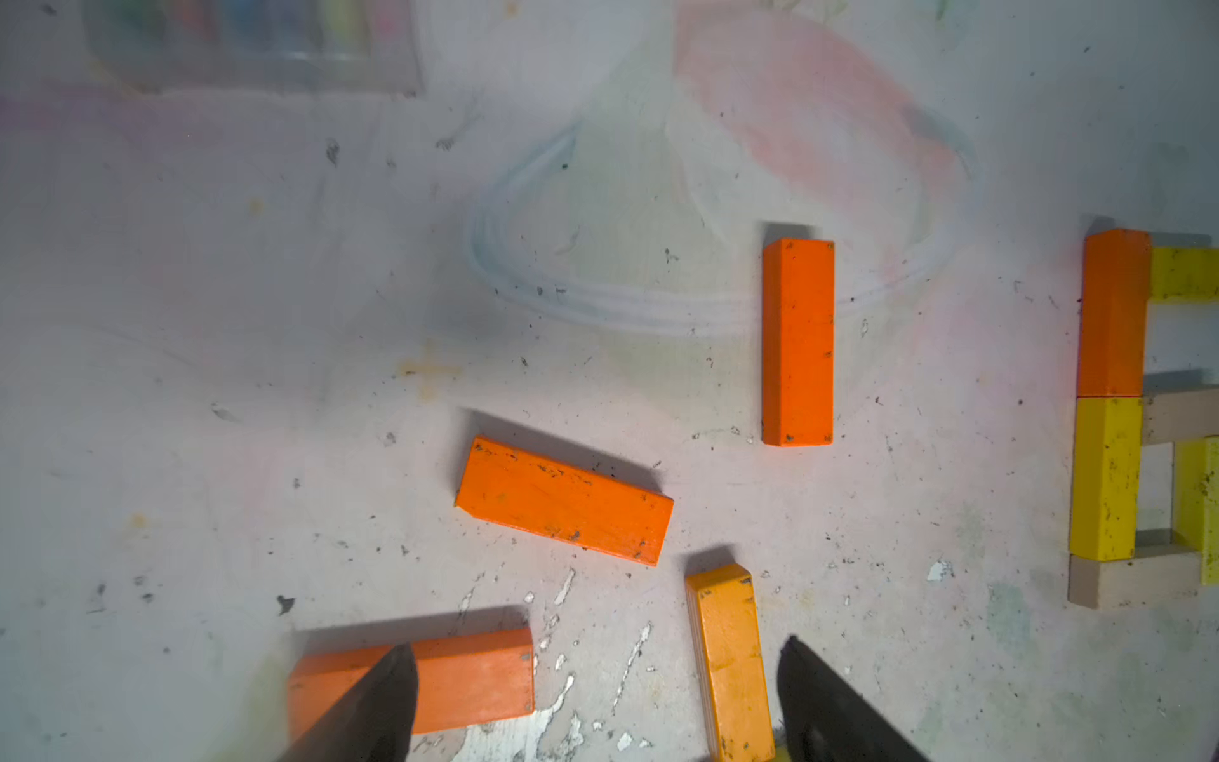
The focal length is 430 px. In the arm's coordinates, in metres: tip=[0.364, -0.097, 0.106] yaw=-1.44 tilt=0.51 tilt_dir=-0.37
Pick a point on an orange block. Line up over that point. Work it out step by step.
Orange block: at (539, 496)
Spot straight below the gripper: (545, 532)
Gap right in the picture: about -0.002 m
Gap up in the picture: about 0.013 m
Picture right, in the arm's axes = (cos(yaw), sin(yaw)) = (cos(-1.44), sin(-1.44)) = (0.130, -0.991)
Picture up, in the arm's axes = (-sin(yaw), cos(yaw)) = (0.991, 0.130)
Move = gap right * picture right + gap up * picture up = -0.002 * (0.130, -0.991) + 0.013 * (0.991, 0.130) = (0.013, 0.004) m
Target = tip + move = (0.364, -0.097) + (0.013, 0.004) = (0.377, -0.093) m
Distance to move = sqrt(0.013^2 + 0.004^2) = 0.014 m
Already lined up (within 0.02 m)? 0.014 < 0.02, so yes
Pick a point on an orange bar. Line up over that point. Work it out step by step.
Orange bar: at (721, 604)
Spot straight below the gripper: (545, 532)
Gap right in the picture: about 0.080 m
Gap up in the picture: about -0.038 m
Picture right, in the arm's axes = (cos(yaw), sin(yaw)) = (cos(-1.44), sin(-1.44)) = (0.130, -0.991)
Picture up, in the arm's axes = (-sin(yaw), cos(yaw)) = (0.991, 0.130)
Move = gap right * picture right + gap up * picture up = 0.080 * (0.130, -0.991) + (-0.038) * (0.991, 0.130) = (-0.027, -0.084) m
Target = tip + move = (0.364, -0.097) + (-0.027, -0.084) = (0.337, -0.181) m
Distance to move = sqrt((-0.027)^2 + (-0.084)^2) = 0.088 m
Already lined up (within 0.02 m)? 0.088 >= 0.02, so no
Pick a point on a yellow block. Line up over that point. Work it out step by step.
Yellow block: at (1094, 442)
Spot straight below the gripper: (545, 532)
Gap right in the picture: about 0.316 m
Gap up in the picture: about 0.025 m
Picture right, in the arm's axes = (cos(yaw), sin(yaw)) = (cos(-1.44), sin(-1.44)) = (0.130, -0.991)
Picture up, in the arm's axes = (-sin(yaw), cos(yaw)) = (0.991, 0.130)
Move = gap right * picture right + gap up * picture up = 0.316 * (0.130, -0.991) + 0.025 * (0.991, 0.130) = (0.066, -0.310) m
Target = tip + move = (0.364, -0.097) + (0.066, -0.310) = (0.430, -0.407) m
Distance to move = sqrt(0.066^2 + (-0.310)^2) = 0.317 m
Already lined up (within 0.02 m)? 0.317 >= 0.02, so no
